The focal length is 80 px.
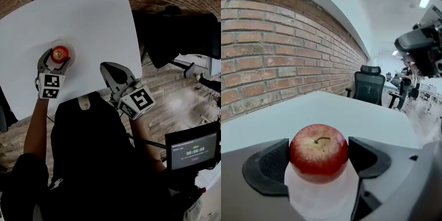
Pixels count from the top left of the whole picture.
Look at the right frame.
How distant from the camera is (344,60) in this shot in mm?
857

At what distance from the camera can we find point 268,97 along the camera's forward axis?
290mm

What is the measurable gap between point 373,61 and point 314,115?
3152 mm

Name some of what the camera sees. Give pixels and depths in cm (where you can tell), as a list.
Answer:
- plate (320, 200)
- apple (319, 149): 6.8 cm
- brick wall (232, 60)

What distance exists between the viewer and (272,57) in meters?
0.24

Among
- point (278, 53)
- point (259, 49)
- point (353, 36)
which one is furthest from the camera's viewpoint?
point (353, 36)

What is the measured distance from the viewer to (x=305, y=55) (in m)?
0.38

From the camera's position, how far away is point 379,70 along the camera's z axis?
107.4 cm

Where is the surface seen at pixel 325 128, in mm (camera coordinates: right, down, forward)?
(-7, 21, 86)

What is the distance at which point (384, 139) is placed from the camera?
0.20 meters

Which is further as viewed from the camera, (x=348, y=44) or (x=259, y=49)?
(x=348, y=44)

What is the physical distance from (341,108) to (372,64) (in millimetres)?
2900

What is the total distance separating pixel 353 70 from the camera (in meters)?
1.21

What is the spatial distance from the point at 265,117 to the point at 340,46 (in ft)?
2.97

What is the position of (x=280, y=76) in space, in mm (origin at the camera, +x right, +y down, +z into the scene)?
(-247, -166, 309)

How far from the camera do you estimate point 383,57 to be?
2.97 meters

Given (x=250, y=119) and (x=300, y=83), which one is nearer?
(x=250, y=119)

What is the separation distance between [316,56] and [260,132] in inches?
21.48
